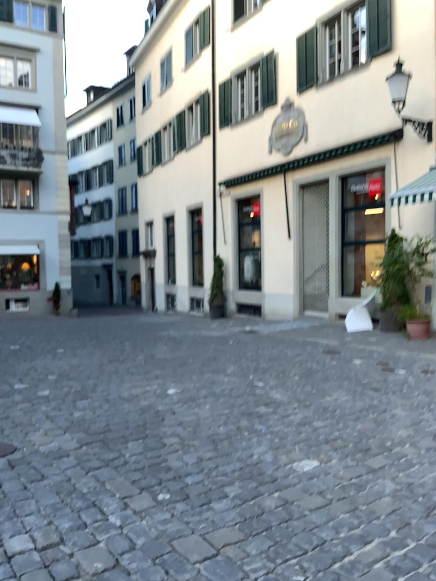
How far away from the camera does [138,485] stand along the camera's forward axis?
2.88 metres

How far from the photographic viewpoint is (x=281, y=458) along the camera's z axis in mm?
3293

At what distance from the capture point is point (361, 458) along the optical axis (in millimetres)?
3301

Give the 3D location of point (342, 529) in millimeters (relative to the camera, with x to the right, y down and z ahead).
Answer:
(626, 1218, 2432)

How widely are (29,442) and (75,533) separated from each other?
140 centimetres

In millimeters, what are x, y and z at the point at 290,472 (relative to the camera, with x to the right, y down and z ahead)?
(464, 1184, 3078)

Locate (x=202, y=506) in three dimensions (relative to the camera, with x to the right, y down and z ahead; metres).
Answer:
(-0.08, 1.20, 2.64)

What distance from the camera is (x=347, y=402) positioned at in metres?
4.60

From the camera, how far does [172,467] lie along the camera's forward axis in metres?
3.14

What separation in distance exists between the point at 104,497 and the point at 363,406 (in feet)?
8.59

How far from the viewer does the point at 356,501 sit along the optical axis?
2.71m

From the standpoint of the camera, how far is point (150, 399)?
186 inches

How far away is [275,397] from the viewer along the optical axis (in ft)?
15.7

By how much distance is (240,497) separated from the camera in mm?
2744
